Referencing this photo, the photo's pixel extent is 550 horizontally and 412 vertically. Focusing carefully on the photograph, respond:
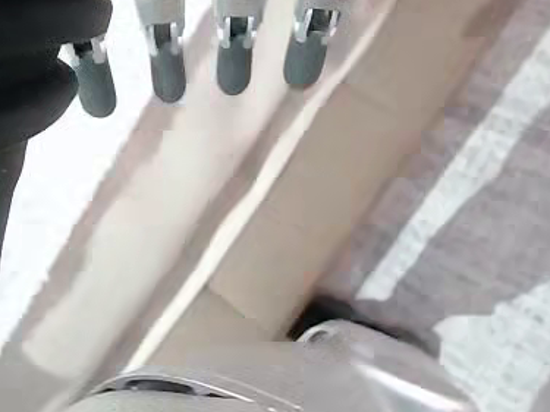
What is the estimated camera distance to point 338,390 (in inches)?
8.67

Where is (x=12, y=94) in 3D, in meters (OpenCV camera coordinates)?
(-0.033, -0.014, 0.054)

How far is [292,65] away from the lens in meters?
0.174

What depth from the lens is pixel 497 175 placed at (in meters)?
0.545

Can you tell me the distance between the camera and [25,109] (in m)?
0.056

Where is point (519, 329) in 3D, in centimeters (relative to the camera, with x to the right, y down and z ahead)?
(26.0, 13.2, 57.4)

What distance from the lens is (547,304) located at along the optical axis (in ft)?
1.879

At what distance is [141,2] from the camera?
138mm

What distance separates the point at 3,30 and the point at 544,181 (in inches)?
23.88

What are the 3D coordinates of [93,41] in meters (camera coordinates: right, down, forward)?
(-0.059, -0.054, 0.141)

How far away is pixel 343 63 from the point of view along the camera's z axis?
1.240 feet

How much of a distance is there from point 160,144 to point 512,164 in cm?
39.7

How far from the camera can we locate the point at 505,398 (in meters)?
0.577

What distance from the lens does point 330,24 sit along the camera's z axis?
0.497 feet
